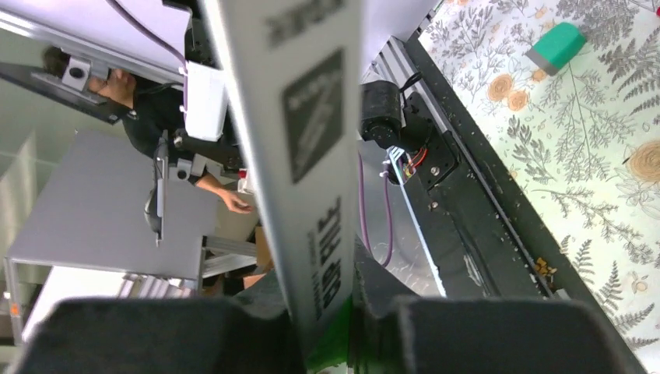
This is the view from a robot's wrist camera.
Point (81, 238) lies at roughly 6.4 ft from the camera.
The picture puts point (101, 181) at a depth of 7.2 ft.
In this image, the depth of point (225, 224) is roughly 9.0 ft.
